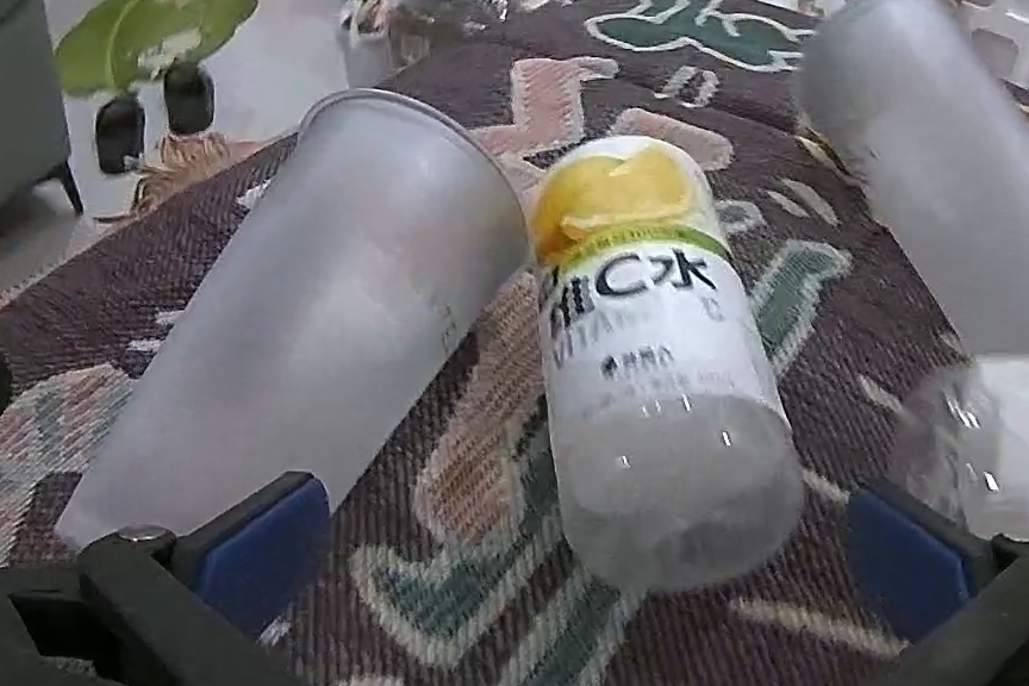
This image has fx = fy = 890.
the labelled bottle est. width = 6 cm
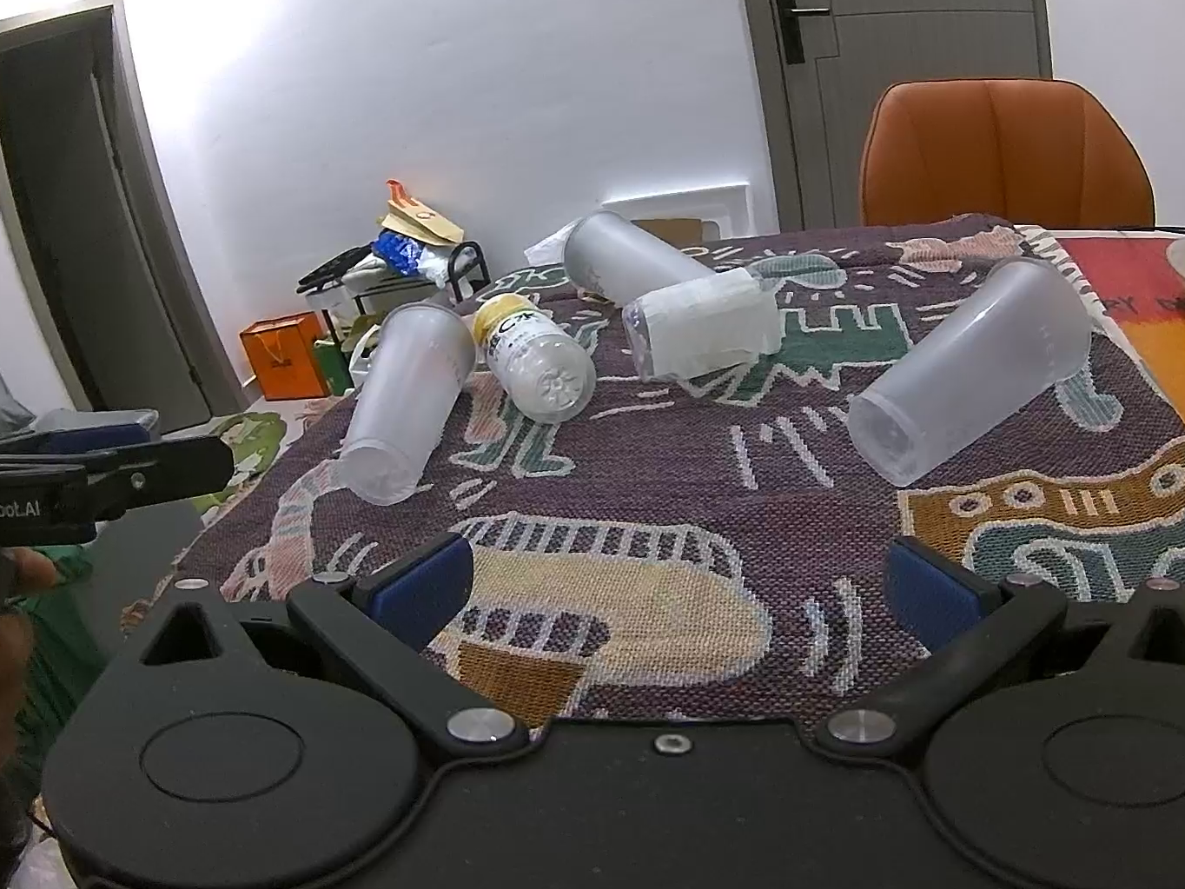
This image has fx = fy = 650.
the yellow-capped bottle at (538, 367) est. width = 6 cm
